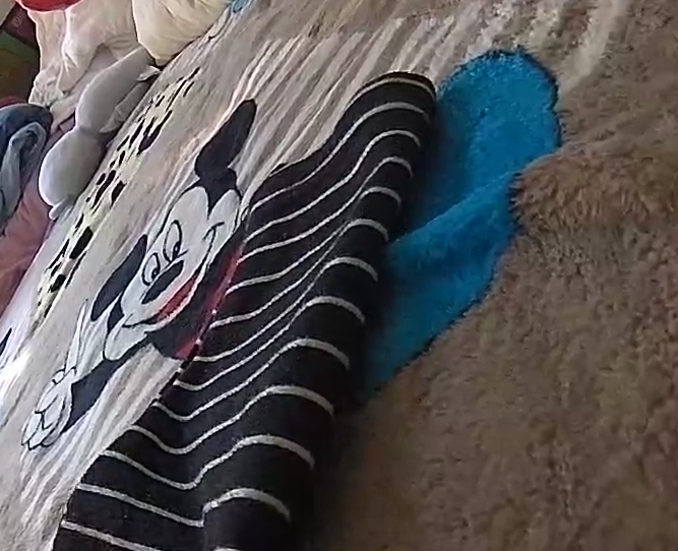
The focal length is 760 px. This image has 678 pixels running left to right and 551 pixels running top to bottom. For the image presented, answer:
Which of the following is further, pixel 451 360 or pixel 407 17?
pixel 407 17

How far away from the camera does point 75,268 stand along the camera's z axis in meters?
0.62

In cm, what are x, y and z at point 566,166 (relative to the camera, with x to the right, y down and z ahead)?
(4.5, -2.3, 14.6)

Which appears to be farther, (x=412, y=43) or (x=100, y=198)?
(x=100, y=198)

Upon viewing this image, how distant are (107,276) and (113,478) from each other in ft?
1.08

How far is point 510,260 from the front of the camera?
149 mm

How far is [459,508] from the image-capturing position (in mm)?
121

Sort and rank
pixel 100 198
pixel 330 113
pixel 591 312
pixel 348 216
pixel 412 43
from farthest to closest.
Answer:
pixel 100 198 > pixel 330 113 > pixel 412 43 > pixel 348 216 > pixel 591 312

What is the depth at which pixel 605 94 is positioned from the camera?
0.15m

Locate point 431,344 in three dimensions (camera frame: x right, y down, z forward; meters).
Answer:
(0.019, 0.014, 0.154)

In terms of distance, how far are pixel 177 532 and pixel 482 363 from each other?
73 mm

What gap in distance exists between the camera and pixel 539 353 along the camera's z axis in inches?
5.07

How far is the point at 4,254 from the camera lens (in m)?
1.16

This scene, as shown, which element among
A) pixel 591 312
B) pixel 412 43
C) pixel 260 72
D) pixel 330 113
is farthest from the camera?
pixel 260 72

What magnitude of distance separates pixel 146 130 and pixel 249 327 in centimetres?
55.3

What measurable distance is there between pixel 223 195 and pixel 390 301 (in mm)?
214

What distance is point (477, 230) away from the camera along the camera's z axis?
158mm

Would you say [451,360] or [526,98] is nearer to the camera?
[451,360]

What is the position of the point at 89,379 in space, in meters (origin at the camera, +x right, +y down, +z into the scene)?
(-0.127, 0.052, 0.372)

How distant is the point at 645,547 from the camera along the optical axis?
0.293 feet

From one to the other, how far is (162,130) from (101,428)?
1.184 ft

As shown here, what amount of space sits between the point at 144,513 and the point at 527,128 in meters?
0.12

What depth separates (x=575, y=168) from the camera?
14.3 cm
